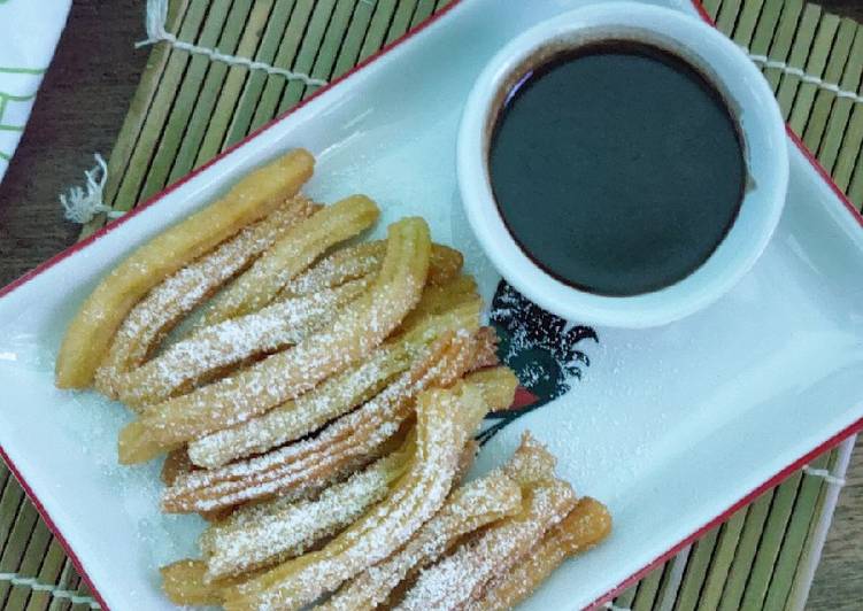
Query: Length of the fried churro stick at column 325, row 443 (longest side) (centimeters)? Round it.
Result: My estimate is 10 centimeters.
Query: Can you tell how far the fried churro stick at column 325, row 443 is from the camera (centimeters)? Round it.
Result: Its depth is about 48 centimeters.
